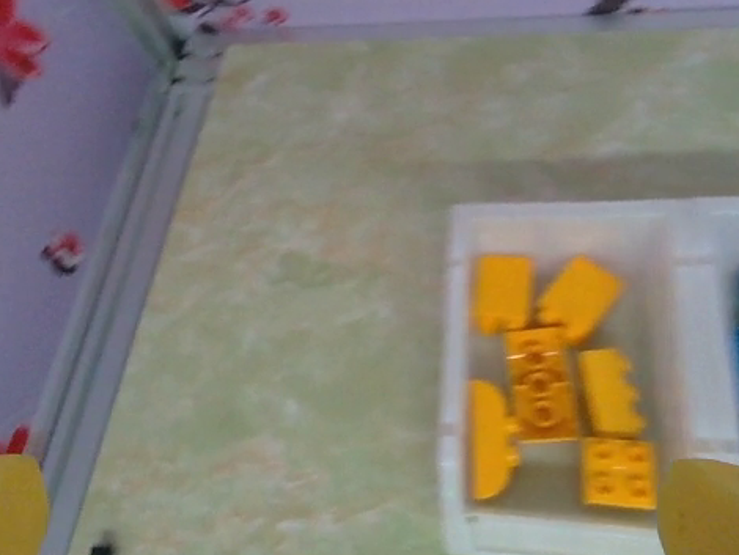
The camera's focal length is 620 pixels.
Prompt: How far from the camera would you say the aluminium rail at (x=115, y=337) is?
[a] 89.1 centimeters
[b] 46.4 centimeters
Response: b

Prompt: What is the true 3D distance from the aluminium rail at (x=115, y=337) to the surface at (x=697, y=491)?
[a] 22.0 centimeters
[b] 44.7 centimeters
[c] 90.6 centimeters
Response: b

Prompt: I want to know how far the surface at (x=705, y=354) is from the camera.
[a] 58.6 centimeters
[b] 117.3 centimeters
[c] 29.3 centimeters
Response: c

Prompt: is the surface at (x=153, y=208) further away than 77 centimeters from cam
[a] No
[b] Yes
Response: a

